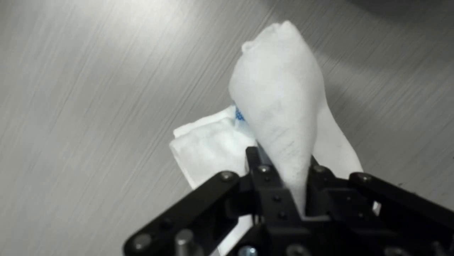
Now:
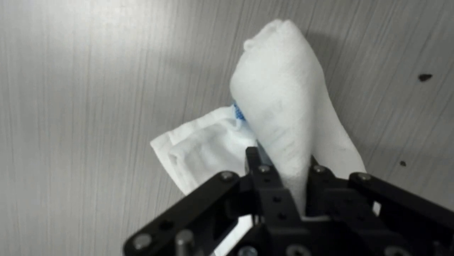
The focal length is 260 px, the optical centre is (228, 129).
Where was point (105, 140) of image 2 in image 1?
[137, 131]
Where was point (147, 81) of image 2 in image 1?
[185, 105]
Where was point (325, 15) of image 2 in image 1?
hidden
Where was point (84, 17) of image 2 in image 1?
[162, 51]
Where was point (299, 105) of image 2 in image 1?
moved
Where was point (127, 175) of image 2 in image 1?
[141, 159]
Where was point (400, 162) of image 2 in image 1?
hidden
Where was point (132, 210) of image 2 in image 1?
[133, 185]
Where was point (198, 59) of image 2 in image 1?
[225, 105]
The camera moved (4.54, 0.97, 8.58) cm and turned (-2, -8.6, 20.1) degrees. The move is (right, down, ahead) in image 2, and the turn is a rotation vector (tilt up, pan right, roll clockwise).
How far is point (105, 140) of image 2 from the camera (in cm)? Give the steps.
Same point in image 1: (137, 131)
Lens distortion: small
Without the rotation = (137, 131) rotated by (2, 8.6, -20.1) degrees = (183, 145)
Parallax in x = 183 − 105 = 78 px
Pixels from centre = 183 − 228 = -45 px
Depth = (focal length × move right − pixels from centre × move ahead) / parallax = (260 × 4.54 − (-45) × 8.58) / 78 = (1180.4 − (-386.1)) / 78 = 1566.5 / 78 = 20.1 cm
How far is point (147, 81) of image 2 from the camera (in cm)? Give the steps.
Same point in image 1: (185, 105)
Lens distortion: small
Without the rotation = (185, 105) rotated by (2, 8.6, -20.1) degrees = (216, 106)
Parallax in x = 216 − 147 = 69 px
Pixels from centre = 216 − 228 = -12 px
Depth = (focal length × move right − pixels from centre × move ahead) / parallax = (260 × 4.54 − (-12) × 8.58) / 69 = (1180.4 − (-102.96)) / 69 = 1283.36 / 69 = 18.6 cm
